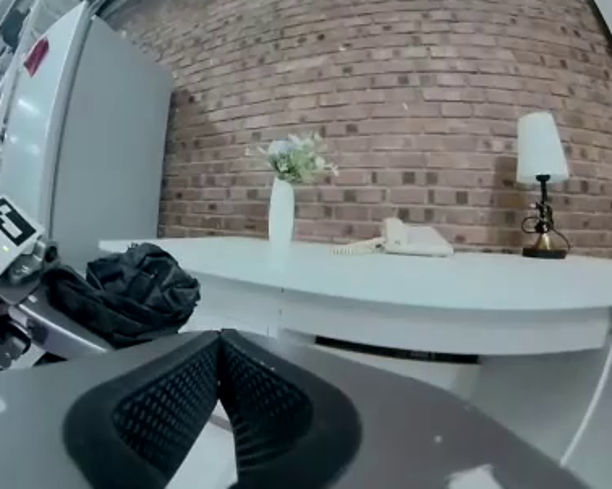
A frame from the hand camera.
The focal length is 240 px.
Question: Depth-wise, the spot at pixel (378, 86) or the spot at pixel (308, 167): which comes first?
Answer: spot at pixel (308, 167)

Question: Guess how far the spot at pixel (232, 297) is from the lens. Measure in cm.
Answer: 35.5

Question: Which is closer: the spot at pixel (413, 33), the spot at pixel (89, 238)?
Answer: spot at pixel (89, 238)

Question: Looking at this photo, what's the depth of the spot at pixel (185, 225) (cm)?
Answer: 97.9

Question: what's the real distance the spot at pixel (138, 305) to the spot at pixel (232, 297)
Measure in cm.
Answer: 19.8

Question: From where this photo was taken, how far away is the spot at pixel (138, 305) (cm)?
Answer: 16.0

